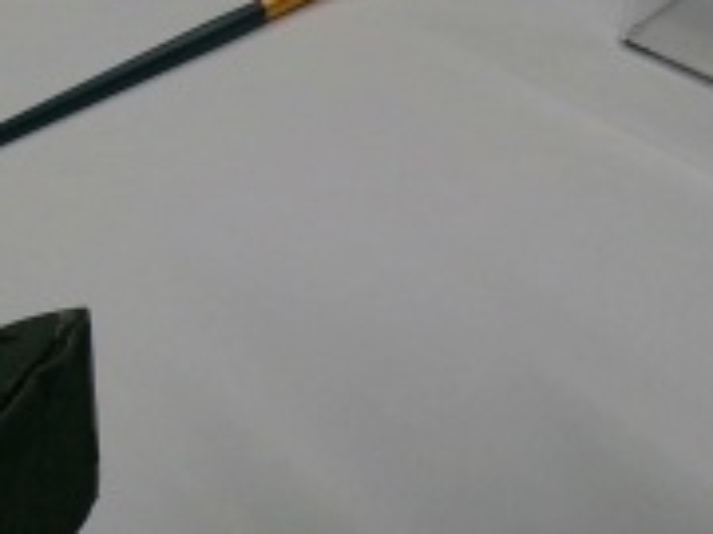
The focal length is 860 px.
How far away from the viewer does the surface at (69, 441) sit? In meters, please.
Estimated at 0.086 meters.
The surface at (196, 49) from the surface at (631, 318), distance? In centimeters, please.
Roughly 16.9 centimeters.
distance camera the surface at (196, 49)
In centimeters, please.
I'd estimate 29.0 centimeters.
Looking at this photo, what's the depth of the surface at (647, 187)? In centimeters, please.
23.8 centimeters, roughly.
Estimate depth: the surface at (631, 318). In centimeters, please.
Its depth is about 20.6 centimeters.
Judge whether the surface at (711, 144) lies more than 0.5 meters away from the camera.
No
